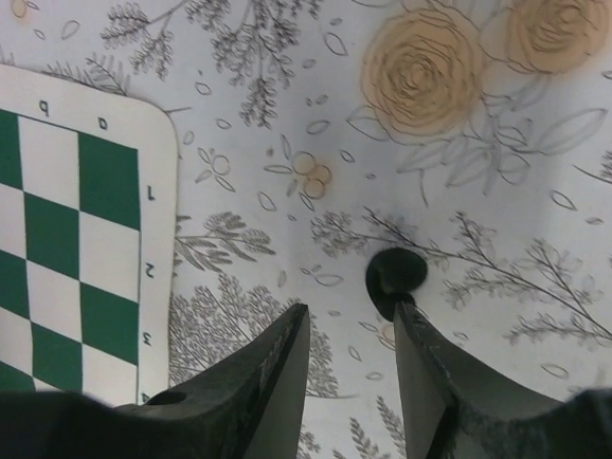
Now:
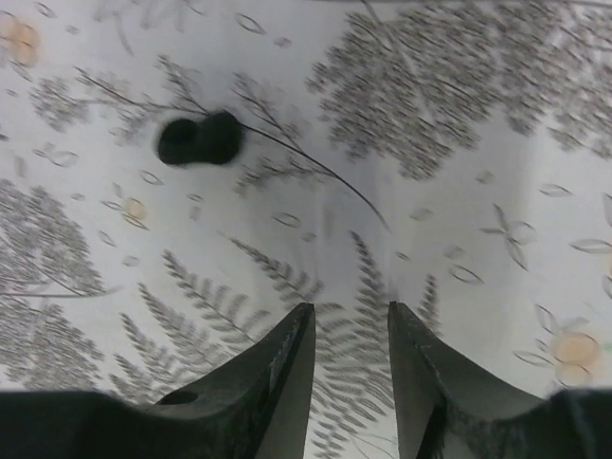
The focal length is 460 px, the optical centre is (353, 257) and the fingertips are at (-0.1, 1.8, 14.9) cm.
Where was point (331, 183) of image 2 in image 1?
out of view
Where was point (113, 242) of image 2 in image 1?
[360, 357]
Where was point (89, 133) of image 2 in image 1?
[361, 263]
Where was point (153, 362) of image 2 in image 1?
out of view
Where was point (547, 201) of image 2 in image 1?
out of view
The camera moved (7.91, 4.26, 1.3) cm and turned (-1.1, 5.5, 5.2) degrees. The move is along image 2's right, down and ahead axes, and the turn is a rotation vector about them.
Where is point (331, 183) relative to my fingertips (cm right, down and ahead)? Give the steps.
Same point in image 1: out of view, so can't triangulate
Depth: about 14.3 cm
Right of the camera = (x - centre x) * depth / focal length = (331 - 353) * 14.3 / 460 = -0.7 cm
Down from the camera = (y - centre y) * depth / focal length = (183 - 257) * 14.3 / 460 = -2.3 cm
Offset = (right, down, depth) - fingertips = (-0.7, -2.3, 14.3) - (-0.1, 1.8, 14.9) = (-0.6, -4.1, -0.6) cm
Between the fingers? no
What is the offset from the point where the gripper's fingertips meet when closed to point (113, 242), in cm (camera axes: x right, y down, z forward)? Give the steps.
Same point in image 1: (360, 357)
Lens distortion: small
With the camera's turn undone = (360, 357) rotated by (1.1, -5.5, -5.2) degrees = (325, 349)
Disparity in x = 325 - 113 = 212 px
Pixels from centre = 325 - 353 = -28 px
Depth = (focal length * move right - pixels from centre * move ahead) / disparity = (460 * 7.91 - (-28) * 1.3) / 212 = (3638.6 - (-36.4)) / 212 = 3675 / 212 = 17.3 cm
Right of the camera = (x - centre x) * depth / focal length = (113 - 353) * 17.3 / 460 = -9.0 cm
Down from the camera = (y - centre y) * depth / focal length = (242 - 257) * 17.3 / 460 = -0.6 cm
Offset = (right, down, depth) - fingertips = (-9.0, -0.6, 17.3) - (-0.1, 1.8, 14.9) = (-8.9, -2.4, 2.4) cm
Between the fingers? no
